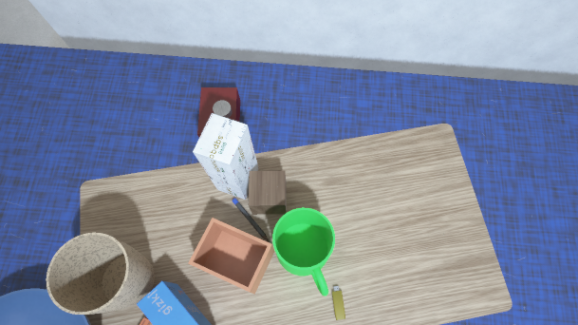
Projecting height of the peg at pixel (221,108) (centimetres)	1.3
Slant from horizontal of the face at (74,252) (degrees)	88
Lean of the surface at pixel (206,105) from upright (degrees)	90
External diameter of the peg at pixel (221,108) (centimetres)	2.8
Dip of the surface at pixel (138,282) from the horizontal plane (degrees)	86
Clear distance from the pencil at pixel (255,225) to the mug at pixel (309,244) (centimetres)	0.7
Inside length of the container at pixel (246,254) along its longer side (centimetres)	8.2
